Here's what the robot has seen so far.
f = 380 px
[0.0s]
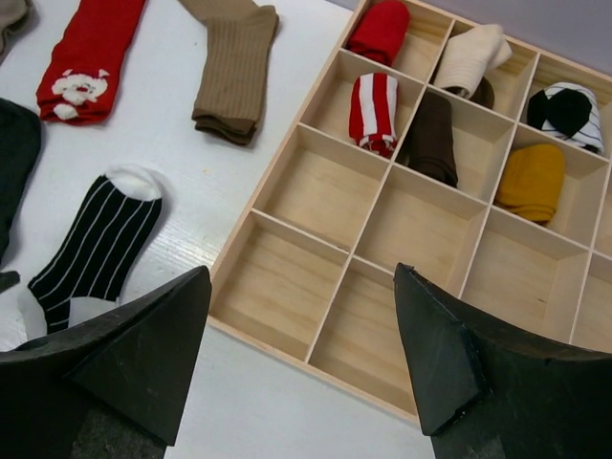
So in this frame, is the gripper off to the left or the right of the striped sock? right
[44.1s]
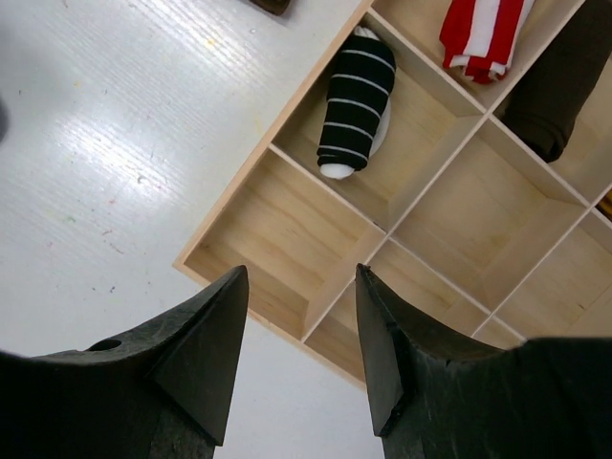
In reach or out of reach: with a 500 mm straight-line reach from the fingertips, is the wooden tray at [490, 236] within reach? yep
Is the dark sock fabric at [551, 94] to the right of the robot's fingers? yep
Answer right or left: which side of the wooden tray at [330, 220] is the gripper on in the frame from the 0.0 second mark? left
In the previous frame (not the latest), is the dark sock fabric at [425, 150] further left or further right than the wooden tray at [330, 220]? right
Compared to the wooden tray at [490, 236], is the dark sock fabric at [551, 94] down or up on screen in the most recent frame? up
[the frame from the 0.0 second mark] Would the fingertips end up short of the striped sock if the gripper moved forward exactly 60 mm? yep
